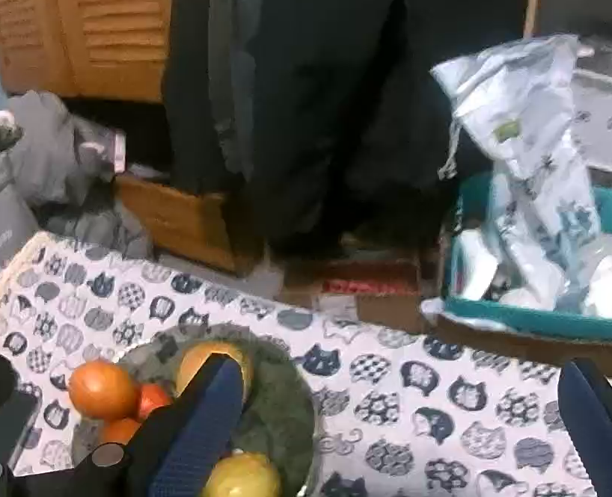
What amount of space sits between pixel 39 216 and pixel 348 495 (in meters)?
0.822

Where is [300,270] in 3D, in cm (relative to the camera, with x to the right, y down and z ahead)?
(-1.2, 4.5, 96.2)

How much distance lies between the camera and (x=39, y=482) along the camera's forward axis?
7.3 centimetres

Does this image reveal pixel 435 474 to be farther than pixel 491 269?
No

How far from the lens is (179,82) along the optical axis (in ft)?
2.172

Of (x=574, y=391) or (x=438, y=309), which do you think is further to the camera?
(x=438, y=309)

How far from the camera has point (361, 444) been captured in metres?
0.377

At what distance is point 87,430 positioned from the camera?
1.285ft

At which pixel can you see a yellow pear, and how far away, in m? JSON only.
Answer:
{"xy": [240, 495], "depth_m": 0.315}

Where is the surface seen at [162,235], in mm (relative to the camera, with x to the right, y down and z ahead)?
(-343, -29, 1066)

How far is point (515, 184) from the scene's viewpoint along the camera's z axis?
51.5cm

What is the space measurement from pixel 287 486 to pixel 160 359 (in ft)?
0.714

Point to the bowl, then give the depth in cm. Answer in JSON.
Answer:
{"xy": [283, 416], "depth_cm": 42.6}

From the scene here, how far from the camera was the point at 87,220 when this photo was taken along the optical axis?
3.126ft

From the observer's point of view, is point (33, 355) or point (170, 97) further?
point (170, 97)

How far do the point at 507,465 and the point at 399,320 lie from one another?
0.441 meters

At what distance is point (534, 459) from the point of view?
35.7 cm

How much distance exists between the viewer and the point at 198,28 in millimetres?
595

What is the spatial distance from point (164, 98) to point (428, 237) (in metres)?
0.556

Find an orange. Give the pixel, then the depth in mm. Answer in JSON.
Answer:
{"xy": [102, 390], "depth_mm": 375}
